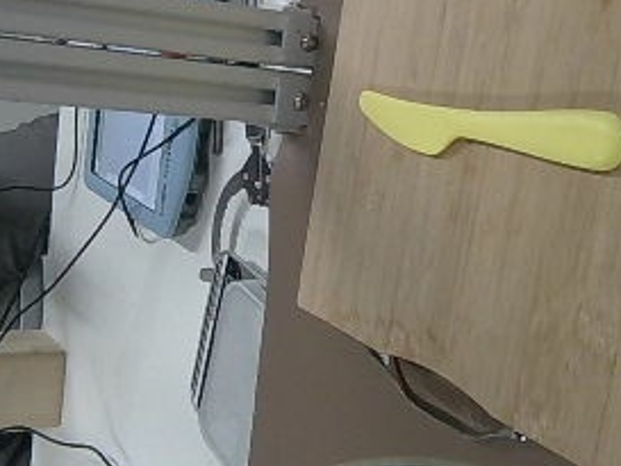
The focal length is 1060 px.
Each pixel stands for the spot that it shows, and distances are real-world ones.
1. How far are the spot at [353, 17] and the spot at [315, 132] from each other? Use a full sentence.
The straight-line distance between the spot at [353, 17] and the spot at [315, 132] is 7.6cm.
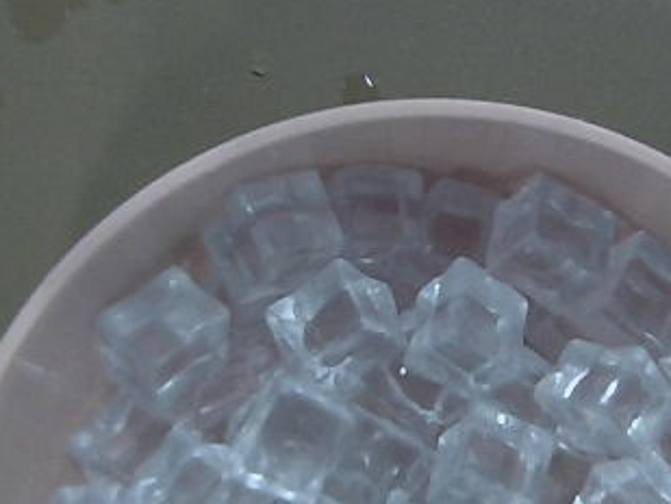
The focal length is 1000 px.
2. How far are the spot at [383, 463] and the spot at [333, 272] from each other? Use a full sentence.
The straight-line distance between the spot at [383, 463] and the spot at [333, 272] is 4.7cm.
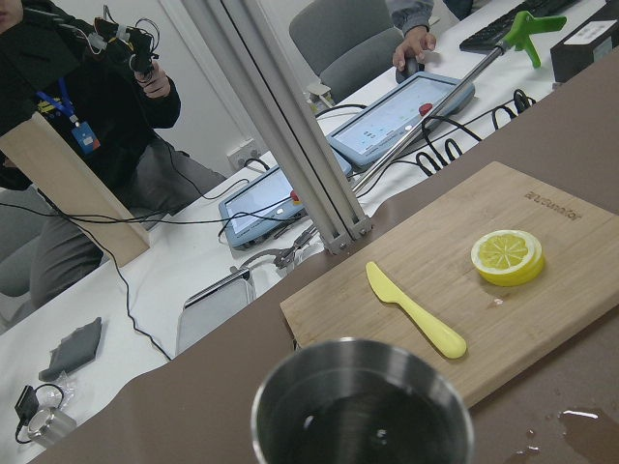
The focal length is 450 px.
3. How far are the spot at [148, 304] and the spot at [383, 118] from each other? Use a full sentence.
The straight-line distance between the spot at [148, 304] and the spot at [383, 118] is 65.2cm.
